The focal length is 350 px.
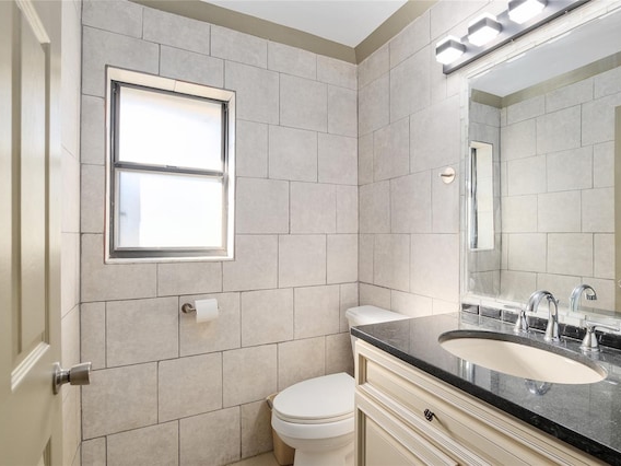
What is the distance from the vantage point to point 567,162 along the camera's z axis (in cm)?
123

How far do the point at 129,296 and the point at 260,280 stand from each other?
675 mm

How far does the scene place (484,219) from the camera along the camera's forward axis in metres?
1.54

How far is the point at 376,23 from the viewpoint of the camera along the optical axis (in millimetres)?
2060

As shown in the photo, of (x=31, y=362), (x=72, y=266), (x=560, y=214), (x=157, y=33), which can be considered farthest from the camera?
(x=157, y=33)

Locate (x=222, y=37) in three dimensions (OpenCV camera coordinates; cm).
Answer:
(-49, -109, 197)

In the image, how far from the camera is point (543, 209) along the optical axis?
1317mm

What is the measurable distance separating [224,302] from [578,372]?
1.58 m

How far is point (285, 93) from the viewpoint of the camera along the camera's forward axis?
2.14 m

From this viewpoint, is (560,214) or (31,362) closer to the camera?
(31,362)

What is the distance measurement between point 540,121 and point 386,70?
1037mm

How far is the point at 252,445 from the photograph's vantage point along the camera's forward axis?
2.01m

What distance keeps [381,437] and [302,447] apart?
0.53 m

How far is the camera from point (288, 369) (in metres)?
2.13

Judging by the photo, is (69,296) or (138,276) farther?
(138,276)

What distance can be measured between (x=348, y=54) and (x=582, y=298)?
6.41 feet

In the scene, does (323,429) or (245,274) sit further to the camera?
(245,274)

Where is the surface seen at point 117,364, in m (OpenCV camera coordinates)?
(-0.94, 0.64, 1.74)

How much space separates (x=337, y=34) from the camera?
2.19 meters

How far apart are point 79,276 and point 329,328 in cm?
140

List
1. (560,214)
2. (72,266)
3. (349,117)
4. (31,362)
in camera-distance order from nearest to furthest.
(31,362), (560,214), (72,266), (349,117)

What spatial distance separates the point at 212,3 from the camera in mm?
1932

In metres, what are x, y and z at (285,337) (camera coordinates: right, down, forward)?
(-0.15, 0.63, 2.12)
